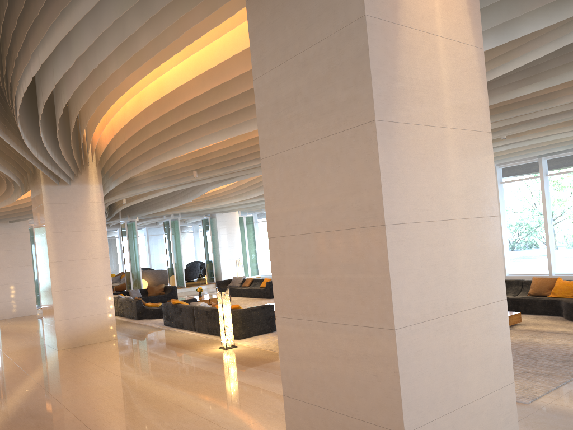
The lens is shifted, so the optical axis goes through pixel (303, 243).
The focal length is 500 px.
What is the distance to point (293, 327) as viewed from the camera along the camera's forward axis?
375 centimetres

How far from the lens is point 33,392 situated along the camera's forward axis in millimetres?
7214

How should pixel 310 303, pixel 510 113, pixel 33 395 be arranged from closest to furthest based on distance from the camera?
pixel 310 303 → pixel 33 395 → pixel 510 113

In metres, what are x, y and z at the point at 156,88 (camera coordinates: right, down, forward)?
(-1.99, -2.10, 6.72)

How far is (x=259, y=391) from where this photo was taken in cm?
622

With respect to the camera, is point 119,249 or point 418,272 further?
point 119,249

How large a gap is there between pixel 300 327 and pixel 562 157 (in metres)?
12.5

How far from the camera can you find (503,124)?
8700 millimetres

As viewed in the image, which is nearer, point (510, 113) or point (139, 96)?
point (139, 96)

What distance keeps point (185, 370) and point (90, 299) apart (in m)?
4.46

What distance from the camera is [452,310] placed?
3.30m

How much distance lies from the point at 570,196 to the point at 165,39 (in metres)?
12.2

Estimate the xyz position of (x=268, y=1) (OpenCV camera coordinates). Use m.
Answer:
(-0.26, -1.79, 3.68)

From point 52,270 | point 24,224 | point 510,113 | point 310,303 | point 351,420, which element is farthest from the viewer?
point 24,224

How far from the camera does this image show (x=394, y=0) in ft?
10.2

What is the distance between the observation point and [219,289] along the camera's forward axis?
19.1 meters

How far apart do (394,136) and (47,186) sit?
9655 mm

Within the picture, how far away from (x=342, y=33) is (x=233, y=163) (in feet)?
25.3

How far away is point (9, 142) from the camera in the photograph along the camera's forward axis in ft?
22.1

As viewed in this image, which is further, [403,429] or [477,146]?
[477,146]

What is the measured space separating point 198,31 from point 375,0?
2.48m

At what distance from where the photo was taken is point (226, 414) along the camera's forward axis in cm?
548

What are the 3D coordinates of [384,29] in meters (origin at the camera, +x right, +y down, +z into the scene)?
(0.50, -1.31, 3.04)
